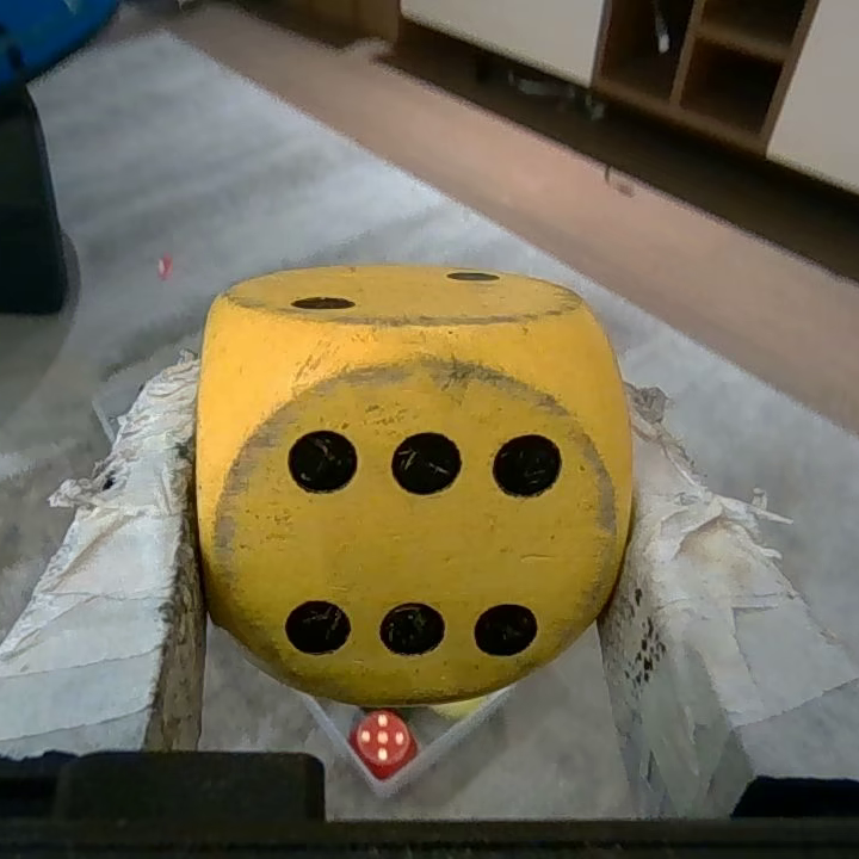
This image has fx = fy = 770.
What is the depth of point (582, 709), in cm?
74.5
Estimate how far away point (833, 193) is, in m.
1.377
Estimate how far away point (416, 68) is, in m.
1.872
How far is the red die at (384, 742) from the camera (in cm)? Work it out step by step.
Actual size: about 5.4 cm
Edges: (364, 718), (403, 766)
Apparent size = sqrt((403 - 364)^2 + (766 - 718)^2) = 62 px
Depth = focal length * actual size / apparent size = 770 * 5.4 / 62 = 67.1 cm
